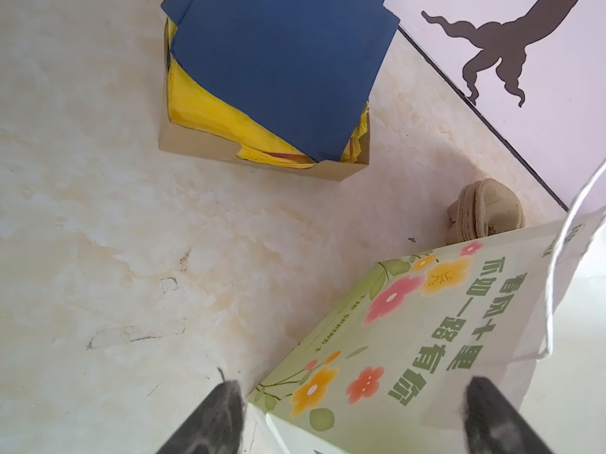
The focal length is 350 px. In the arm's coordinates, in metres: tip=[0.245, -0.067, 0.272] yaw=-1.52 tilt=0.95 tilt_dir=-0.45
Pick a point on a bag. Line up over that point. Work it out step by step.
Bag: at (445, 317)
Spot straight below the gripper: (175, 354)
Error right in the image: about 0.142 m
Error up in the image: about 0.024 m
Image right, in the arm's axes = (cos(yaw), sin(yaw)) = (cos(-1.52), sin(-1.52)) = (0.051, -0.999)
Image up, in the arm's axes = (-sin(yaw), cos(yaw)) = (0.999, 0.051)
Move = error right * image right + error up * image up = 0.142 * (0.051, -0.999) + 0.024 * (0.999, 0.051) = (0.031, -0.141) m
Goal = tip + move = (0.245, -0.067) + (0.031, -0.141) = (0.276, -0.208) m
Length of the move = sqrt(0.031^2 + (-0.141)^2) = 0.144 m
Already lined up (within 0.02 m)? 0.144 >= 0.02, so no
